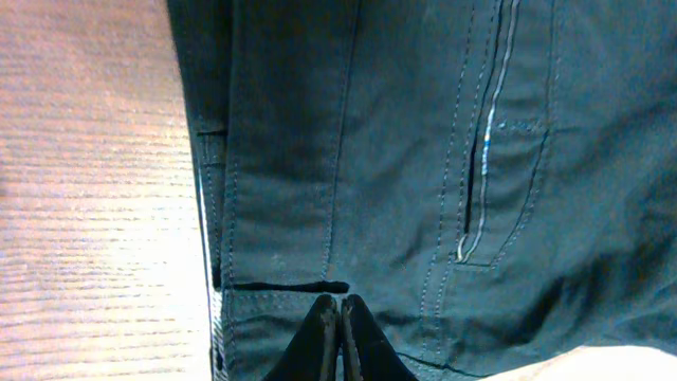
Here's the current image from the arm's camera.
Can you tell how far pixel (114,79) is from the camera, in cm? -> ~12.4 cm
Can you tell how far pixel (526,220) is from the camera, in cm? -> ~17.1 cm
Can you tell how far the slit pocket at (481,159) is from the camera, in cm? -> ~15.8 cm
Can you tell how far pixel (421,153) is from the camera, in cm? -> ~15.2 cm
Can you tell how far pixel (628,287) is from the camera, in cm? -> ~19.5 cm
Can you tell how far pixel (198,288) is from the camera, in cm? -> ~15.6 cm
